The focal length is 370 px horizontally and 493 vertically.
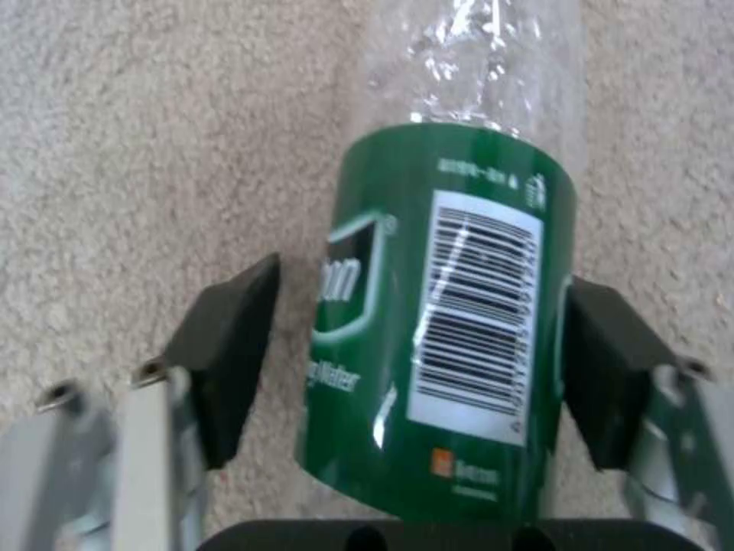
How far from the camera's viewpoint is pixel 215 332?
0.092 meters

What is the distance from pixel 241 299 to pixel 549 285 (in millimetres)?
83

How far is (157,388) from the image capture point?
0.251 ft

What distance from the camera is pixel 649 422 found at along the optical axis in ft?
0.273

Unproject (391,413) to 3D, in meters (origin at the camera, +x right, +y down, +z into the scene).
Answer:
(0.006, 0.026, 0.092)

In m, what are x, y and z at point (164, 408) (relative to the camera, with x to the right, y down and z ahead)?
(-0.040, 0.020, 0.073)

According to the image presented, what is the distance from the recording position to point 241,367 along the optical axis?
0.323 ft

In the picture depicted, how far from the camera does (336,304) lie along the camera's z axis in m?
0.104

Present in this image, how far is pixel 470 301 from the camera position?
92mm

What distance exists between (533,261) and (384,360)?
4.4 cm

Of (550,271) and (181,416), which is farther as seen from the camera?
(550,271)

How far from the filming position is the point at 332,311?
0.341 ft

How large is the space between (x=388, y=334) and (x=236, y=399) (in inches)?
1.62

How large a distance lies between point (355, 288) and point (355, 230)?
12mm

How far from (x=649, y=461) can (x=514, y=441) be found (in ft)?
0.094

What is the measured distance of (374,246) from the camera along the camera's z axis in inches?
3.89

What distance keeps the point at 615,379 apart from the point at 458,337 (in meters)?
0.036

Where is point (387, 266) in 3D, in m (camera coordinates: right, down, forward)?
(0.005, -0.002, 0.097)

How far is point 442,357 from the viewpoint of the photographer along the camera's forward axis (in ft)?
0.300
